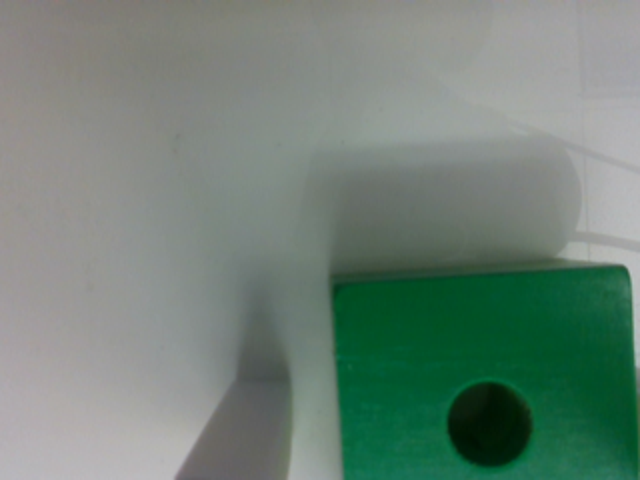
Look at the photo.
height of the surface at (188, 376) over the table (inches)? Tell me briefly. It's 0.0 in up.
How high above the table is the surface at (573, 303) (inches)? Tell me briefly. It's 1.1 in up.
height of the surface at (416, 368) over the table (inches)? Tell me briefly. It's 1.1 in up.
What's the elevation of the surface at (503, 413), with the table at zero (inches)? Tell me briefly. It's 0.7 in up.
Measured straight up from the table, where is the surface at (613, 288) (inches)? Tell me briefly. Its height is 1.1 in.
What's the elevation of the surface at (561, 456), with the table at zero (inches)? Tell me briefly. It's 1.1 in up.
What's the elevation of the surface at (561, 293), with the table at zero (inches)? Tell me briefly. Its height is 1.1 in.
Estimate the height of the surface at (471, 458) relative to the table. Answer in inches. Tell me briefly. Its height is 1.1 in.
